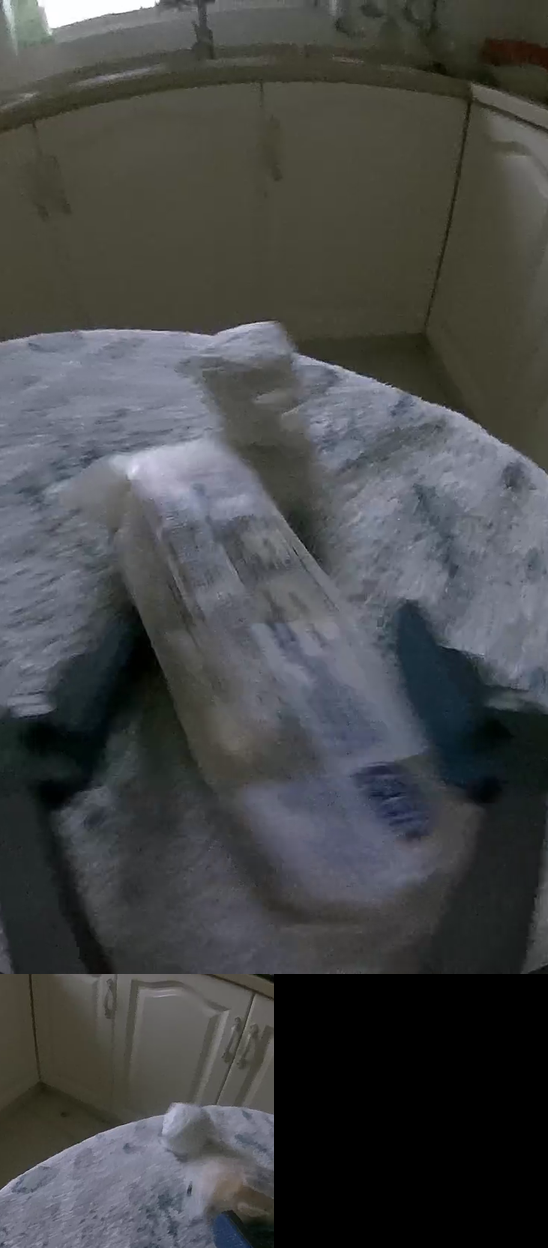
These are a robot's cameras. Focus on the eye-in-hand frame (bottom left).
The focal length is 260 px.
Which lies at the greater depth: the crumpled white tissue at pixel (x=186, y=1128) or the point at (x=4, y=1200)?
The crumpled white tissue at pixel (x=186, y=1128).
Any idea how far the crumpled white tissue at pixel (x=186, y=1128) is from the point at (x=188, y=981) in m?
About 0.599 metres.
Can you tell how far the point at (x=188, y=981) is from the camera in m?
About 0.665 metres.
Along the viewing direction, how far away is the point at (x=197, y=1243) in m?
About 0.166 metres.
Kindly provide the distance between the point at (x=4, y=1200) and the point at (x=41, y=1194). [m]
About 0.029 metres.
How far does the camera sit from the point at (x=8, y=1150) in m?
About 0.997 metres.
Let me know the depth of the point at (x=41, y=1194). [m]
About 0.179 metres.
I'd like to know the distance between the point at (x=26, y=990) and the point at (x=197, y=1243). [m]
About 1.058 metres.
